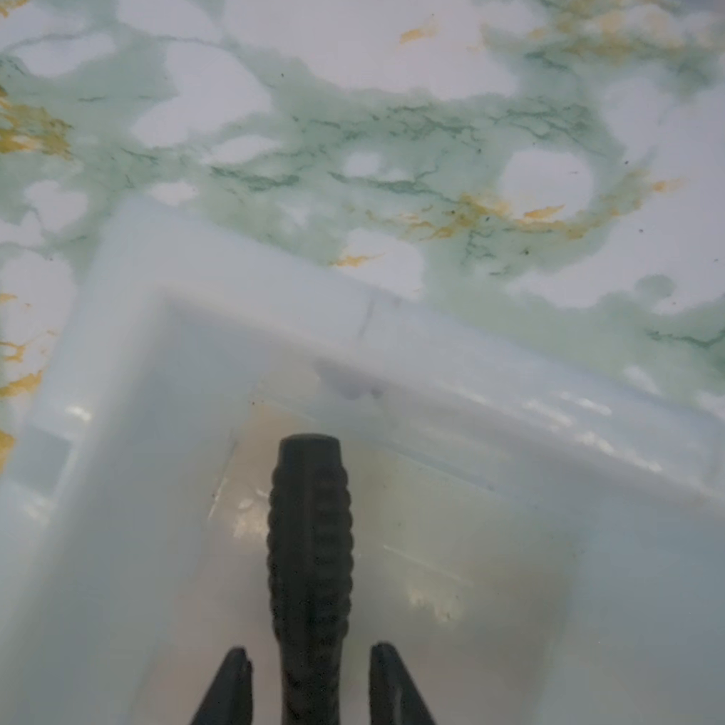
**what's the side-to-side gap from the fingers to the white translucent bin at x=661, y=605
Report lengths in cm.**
10.0 centimetres to the right

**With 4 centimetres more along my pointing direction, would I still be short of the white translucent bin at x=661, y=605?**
No

